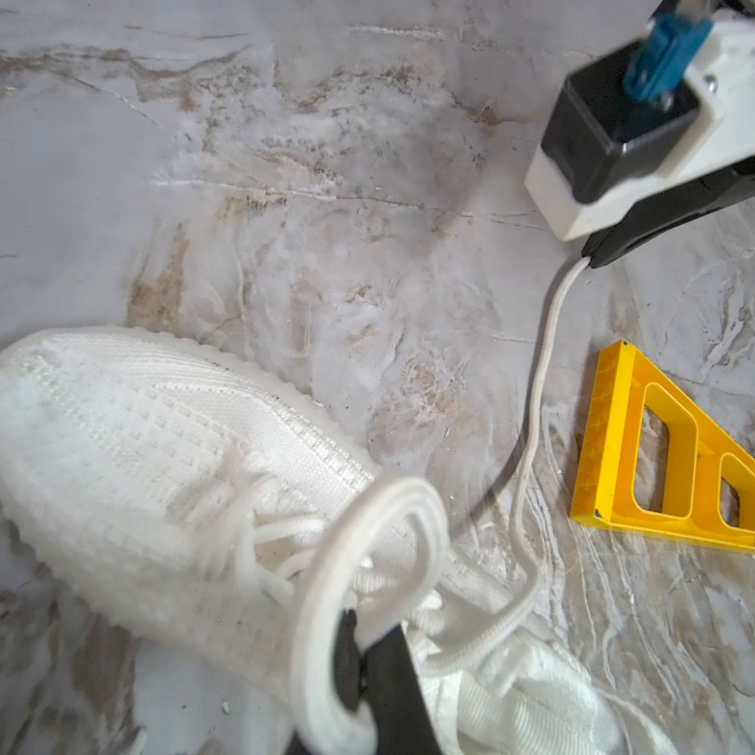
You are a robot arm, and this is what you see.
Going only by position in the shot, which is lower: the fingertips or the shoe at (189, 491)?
the fingertips
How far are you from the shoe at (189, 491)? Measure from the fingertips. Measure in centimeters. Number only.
6.6
